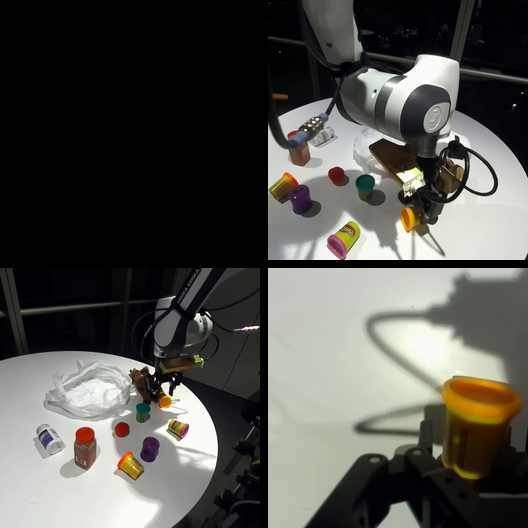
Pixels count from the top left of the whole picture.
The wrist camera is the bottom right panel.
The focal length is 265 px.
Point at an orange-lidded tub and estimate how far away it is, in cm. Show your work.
Pixel: (471, 445)
Opposite edges: (445, 412), (504, 441)
Apparent size = √((504 - 445)² + (441 - 412)²) = 66 px
Physical size ≈ 3.9 cm
Depth = focal length · physical size / apparent size = 265 · 3.9 / 66 = 15.7 cm
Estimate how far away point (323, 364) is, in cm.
20.7
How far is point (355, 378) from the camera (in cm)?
20.6
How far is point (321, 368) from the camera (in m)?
0.208
